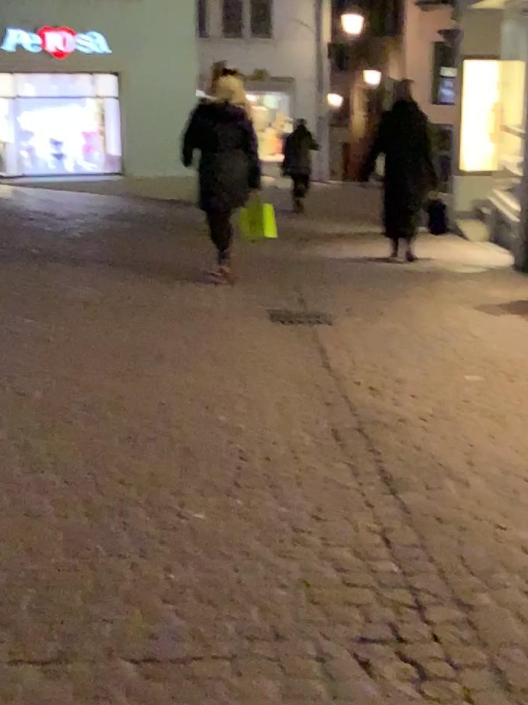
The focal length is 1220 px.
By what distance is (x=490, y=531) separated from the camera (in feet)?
12.0

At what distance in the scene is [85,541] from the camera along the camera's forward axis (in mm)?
3484

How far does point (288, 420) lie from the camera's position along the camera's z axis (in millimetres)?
4810

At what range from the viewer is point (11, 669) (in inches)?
106

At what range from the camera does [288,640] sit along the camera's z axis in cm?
290
